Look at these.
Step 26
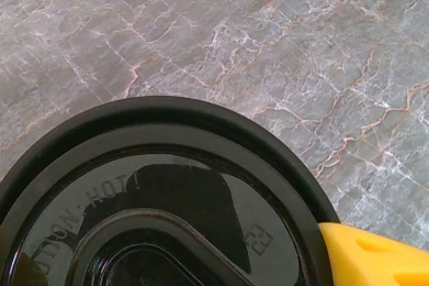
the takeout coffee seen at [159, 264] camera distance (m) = 0.085
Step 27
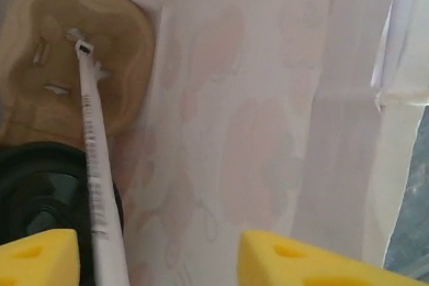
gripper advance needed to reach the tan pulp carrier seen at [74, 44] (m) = 0.248
